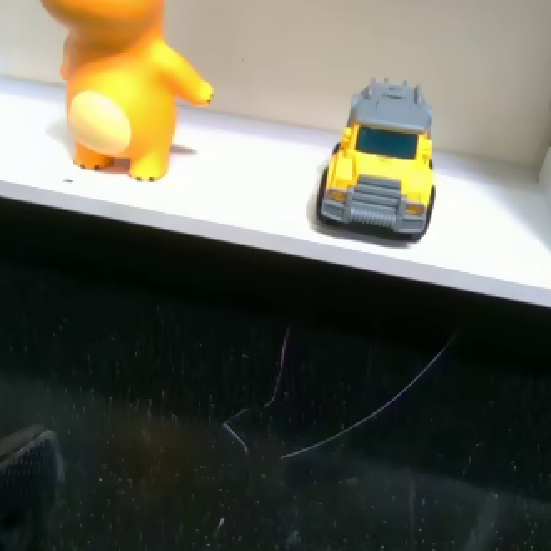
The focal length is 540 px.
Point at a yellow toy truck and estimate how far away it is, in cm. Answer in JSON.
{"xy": [378, 181], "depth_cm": 28.1}
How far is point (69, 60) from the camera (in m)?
0.312
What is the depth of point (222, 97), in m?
0.460
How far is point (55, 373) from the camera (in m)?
0.327
